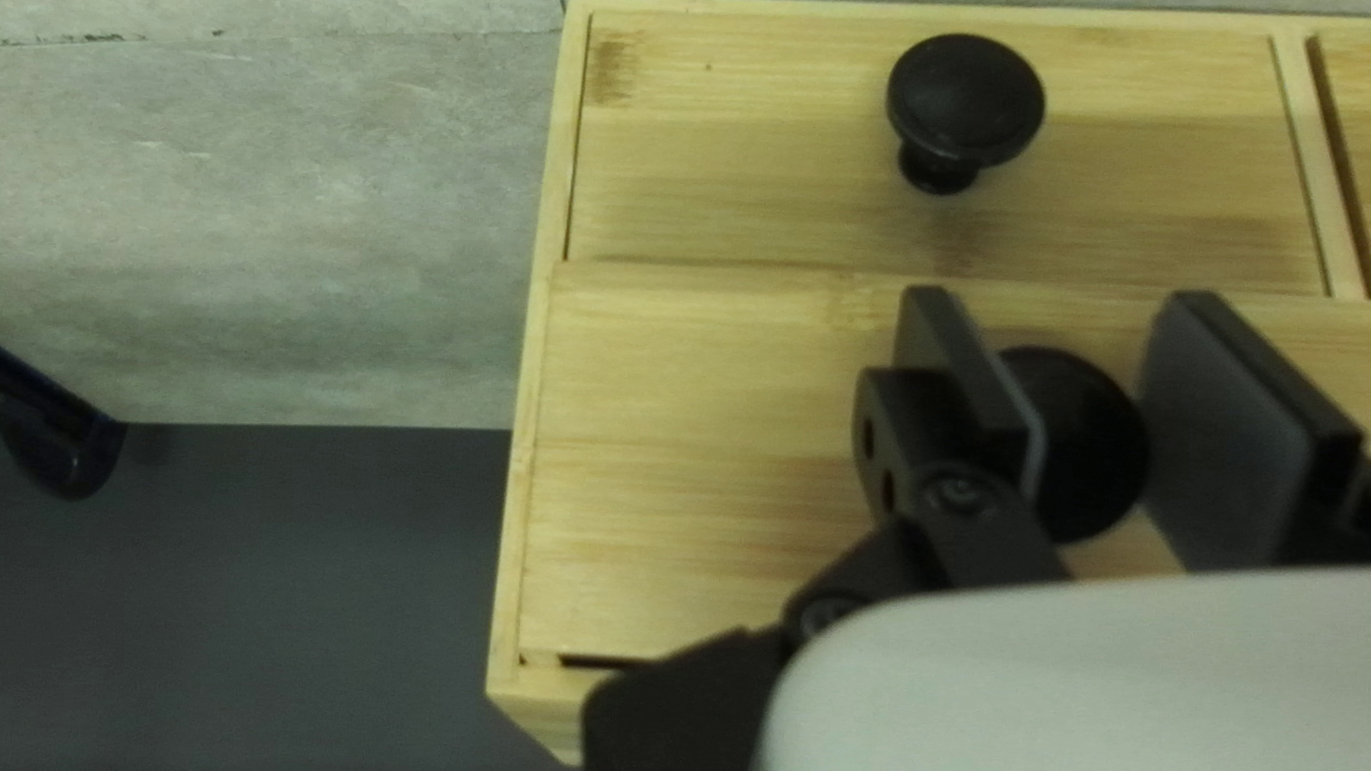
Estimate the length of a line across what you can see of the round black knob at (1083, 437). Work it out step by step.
Real size ≈ 2.8 cm
Opposite edges: (1063, 351), (1105, 529)
Apparent size = √((1105 - 1063)² + (529 - 351)²) = 183 px
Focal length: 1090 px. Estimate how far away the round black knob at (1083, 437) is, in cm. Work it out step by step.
Depth = focal length · real size / apparent size = 1090 · 2.8 / 183 = 16.7 cm
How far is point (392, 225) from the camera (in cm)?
37.5
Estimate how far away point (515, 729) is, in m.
0.556
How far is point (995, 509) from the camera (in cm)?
11.2
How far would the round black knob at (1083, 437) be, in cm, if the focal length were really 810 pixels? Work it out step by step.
Depth = focal length · real size / apparent size = 810 · 2.8 / 183 = 12.4 cm
